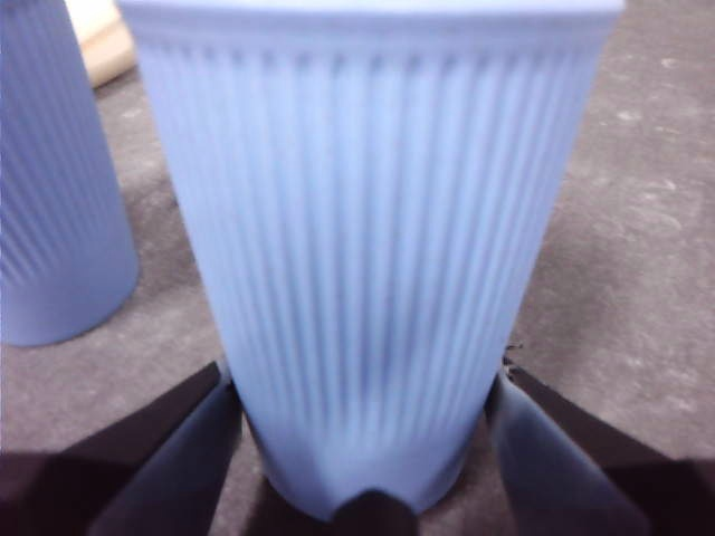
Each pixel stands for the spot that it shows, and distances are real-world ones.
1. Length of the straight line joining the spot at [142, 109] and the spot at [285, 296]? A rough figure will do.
approx 26 cm
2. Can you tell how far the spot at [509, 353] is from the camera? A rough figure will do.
I'd say 16 cm.
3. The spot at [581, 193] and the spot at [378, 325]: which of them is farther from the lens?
My answer is the spot at [581, 193].
